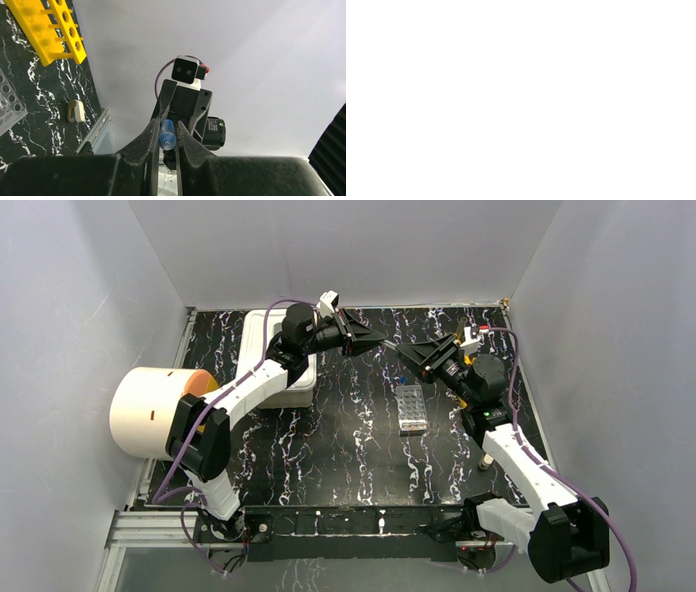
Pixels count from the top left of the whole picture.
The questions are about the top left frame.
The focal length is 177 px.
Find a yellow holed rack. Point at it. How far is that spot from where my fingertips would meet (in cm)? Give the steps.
Where the fingertips would meet: at (167, 120), depth ~ 14.9 cm
Yellow holed rack: at (50, 28), depth ~ 41.3 cm
Forward = object depth - fingertip depth = 41.3 - 14.9 = 26.4 cm
Right of the fingertips ~ -28.0 cm
Down from the fingertips ~ -18.6 cm
Distance = sqrt(forward**2 + right**2 + down**2) = sqrt(26.4**2 + (-28.0)**2 + (-18.6)**2) = 42.7 cm
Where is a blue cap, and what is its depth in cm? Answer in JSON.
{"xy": [167, 136], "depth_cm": 11.6}
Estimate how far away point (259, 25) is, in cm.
57.7
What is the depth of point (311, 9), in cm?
54.5
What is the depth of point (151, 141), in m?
0.092
